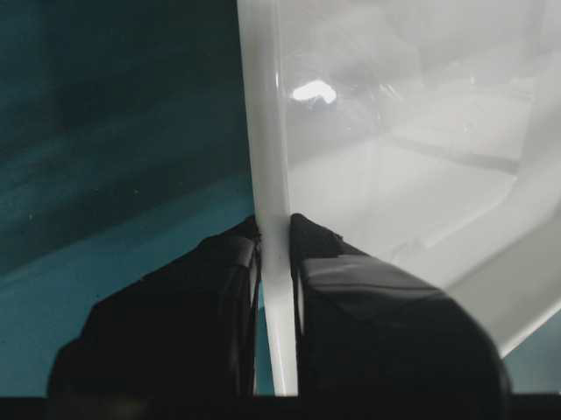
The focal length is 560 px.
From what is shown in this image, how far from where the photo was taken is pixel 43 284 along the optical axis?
0.526 feet

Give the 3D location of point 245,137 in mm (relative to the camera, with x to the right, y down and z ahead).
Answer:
(-8, -22, 176)

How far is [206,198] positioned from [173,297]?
81mm

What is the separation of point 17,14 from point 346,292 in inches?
3.97

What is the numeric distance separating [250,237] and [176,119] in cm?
4.3

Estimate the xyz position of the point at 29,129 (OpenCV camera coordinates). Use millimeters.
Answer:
(-62, -20, 143)

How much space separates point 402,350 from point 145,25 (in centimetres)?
10.7

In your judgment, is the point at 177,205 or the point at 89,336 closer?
the point at 89,336

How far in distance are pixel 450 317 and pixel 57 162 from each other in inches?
4.27

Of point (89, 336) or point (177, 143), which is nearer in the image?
point (89, 336)

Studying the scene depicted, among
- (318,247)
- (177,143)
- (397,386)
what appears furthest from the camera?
(177,143)

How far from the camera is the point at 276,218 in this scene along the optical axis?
0.507 feet

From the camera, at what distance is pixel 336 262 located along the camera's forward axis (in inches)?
4.70

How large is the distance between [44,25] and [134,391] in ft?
0.314

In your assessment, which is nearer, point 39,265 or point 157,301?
point 157,301

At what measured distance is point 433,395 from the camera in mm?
78

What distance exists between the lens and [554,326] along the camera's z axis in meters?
0.355

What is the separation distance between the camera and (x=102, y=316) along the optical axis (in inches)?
3.53

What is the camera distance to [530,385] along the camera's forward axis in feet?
1.207

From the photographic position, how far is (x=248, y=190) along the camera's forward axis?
0.184m

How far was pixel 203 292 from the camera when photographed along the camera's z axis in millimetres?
100

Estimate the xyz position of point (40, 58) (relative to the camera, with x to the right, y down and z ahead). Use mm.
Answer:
(-57, -37, 138)

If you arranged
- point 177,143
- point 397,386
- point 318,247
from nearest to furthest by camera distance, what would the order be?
point 397,386
point 318,247
point 177,143
